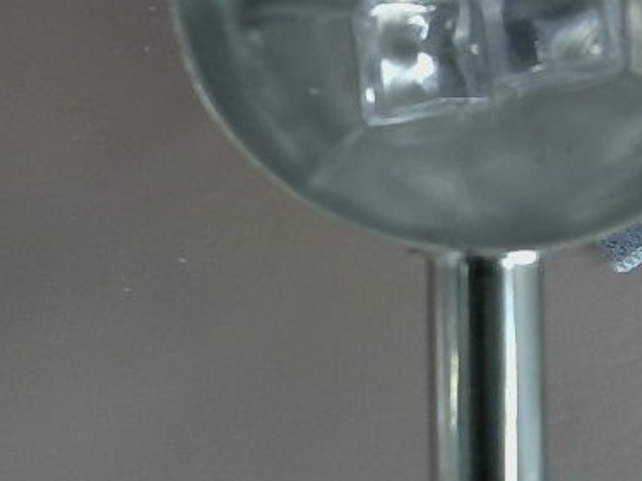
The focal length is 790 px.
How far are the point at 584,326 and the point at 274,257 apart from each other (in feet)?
0.400

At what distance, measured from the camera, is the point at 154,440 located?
13.09 inches

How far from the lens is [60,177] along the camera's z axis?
0.303 m

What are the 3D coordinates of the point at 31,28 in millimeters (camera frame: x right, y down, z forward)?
(-101, -75, 288)

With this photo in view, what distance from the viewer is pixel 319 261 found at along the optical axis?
302 millimetres

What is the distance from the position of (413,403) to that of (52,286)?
0.480 ft

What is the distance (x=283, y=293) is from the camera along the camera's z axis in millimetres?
308

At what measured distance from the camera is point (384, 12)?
136 millimetres

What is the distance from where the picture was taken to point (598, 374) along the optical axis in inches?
11.95

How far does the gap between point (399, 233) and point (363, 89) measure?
30 millimetres

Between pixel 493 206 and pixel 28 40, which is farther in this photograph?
pixel 28 40

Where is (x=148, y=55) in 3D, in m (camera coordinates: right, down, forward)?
(-0.061, -0.066, 0.286)

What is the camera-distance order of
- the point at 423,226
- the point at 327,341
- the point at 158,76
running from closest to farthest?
the point at 423,226
the point at 158,76
the point at 327,341

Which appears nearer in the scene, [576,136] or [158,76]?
[576,136]

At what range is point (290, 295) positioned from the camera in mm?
307

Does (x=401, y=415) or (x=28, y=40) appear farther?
(x=401, y=415)

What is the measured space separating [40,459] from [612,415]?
0.760 feet

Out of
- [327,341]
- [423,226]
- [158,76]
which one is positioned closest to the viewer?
[423,226]

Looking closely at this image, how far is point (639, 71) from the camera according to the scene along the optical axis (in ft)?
0.443

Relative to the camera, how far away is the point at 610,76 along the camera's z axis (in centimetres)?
13.4

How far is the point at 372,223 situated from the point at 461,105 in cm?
2.7

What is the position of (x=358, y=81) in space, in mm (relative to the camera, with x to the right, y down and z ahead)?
(7, -28, 136)

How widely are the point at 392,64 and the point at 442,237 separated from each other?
3.8cm
